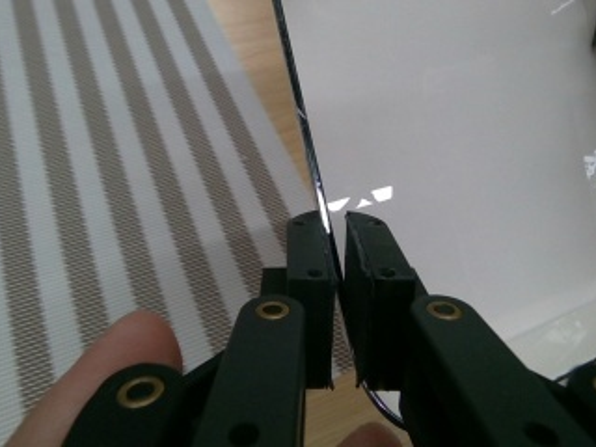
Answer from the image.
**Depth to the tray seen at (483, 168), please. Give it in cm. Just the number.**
15.0

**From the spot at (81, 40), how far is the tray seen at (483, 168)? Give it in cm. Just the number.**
23.0

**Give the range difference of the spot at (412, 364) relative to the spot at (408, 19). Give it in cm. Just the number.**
-7.9

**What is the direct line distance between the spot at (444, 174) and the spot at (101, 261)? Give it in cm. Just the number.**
14.2

